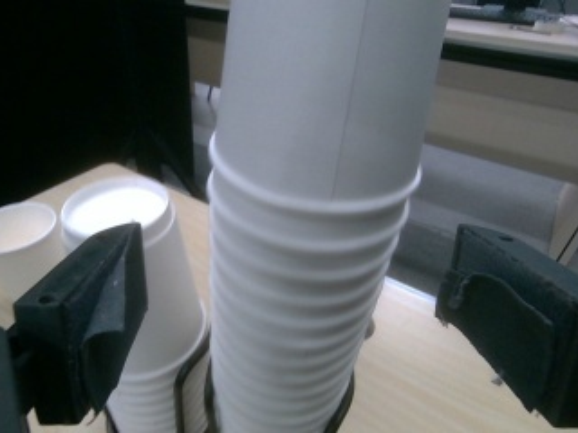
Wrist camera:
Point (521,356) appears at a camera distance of 7.6 centimetres.
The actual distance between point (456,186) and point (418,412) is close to 177.5 centimetres.
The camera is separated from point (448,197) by 190.4 centimetres.
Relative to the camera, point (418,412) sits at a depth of 38.4 centimetres.
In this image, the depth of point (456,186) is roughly 198.5 centimetres.
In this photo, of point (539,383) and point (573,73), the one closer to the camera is point (539,383).
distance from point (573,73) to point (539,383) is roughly 150.9 centimetres
